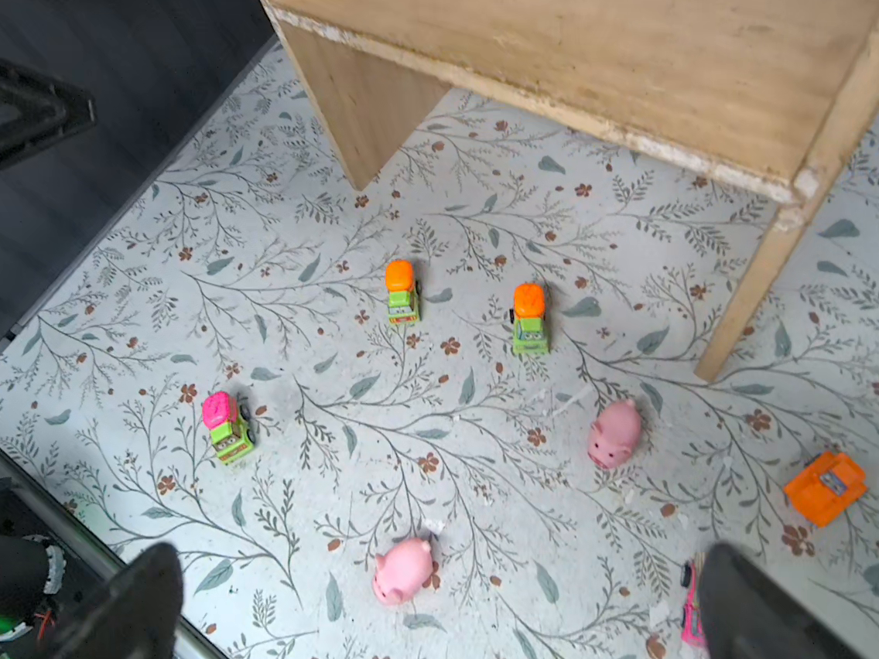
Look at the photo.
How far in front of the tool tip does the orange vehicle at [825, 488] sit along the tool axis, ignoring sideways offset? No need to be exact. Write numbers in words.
one hundred seventy-seven millimetres
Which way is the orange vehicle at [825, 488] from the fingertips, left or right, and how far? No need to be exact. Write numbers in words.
right: two hundred fifty millimetres
